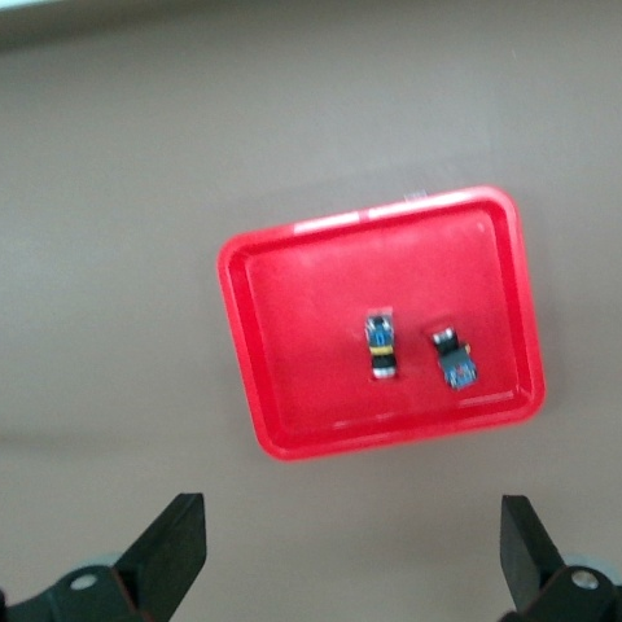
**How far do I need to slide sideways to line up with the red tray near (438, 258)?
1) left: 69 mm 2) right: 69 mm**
2) right: 69 mm

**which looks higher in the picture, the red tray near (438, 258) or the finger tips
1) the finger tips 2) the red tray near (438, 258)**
2) the red tray near (438, 258)

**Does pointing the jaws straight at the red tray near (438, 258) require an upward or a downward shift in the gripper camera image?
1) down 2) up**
2) up

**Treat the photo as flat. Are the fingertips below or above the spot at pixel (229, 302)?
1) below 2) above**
1) below

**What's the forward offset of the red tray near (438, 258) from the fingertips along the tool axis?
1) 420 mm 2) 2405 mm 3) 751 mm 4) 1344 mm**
1) 420 mm

